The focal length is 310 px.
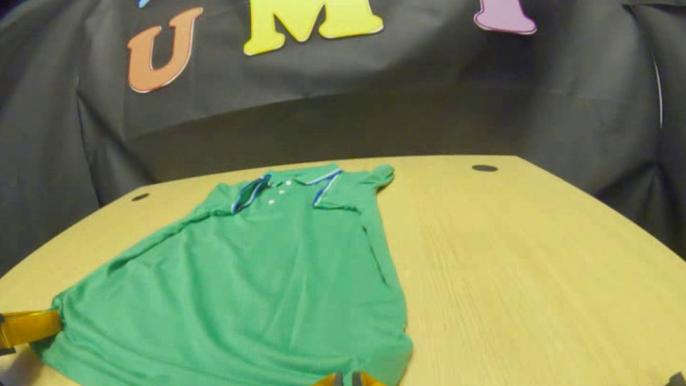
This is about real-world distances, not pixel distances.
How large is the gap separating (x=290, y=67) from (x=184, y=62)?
0.347 m

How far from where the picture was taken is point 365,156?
29.33 inches

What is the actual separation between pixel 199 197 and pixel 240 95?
0.327 metres

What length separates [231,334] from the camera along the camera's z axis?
0.202 meters

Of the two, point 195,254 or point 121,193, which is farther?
point 121,193

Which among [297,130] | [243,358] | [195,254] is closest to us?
[243,358]

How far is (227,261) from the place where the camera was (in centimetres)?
31.6

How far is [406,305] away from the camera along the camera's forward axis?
217 mm

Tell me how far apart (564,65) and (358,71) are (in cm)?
50.5

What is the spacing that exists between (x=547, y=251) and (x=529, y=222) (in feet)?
0.248

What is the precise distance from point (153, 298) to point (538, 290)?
36.9 cm

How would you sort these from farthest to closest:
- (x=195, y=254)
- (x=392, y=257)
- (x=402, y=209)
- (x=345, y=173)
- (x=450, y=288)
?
(x=345, y=173) > (x=402, y=209) > (x=195, y=254) > (x=392, y=257) > (x=450, y=288)

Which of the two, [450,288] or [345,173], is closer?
[450,288]

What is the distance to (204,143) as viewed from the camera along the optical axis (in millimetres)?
777

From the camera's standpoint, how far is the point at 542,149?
62.7 cm

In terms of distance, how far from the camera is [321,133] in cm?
73.0

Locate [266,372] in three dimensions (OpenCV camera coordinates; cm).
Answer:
(-5.2, 13.0, 16.1)

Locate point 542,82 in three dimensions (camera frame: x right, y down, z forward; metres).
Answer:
(0.460, -0.330, 0.566)

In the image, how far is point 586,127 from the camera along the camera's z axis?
558 mm

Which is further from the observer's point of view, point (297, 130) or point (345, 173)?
point (297, 130)

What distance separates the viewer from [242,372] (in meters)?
0.161

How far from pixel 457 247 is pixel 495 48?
0.579 meters

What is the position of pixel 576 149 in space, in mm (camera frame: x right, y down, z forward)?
(571, -159, 587)
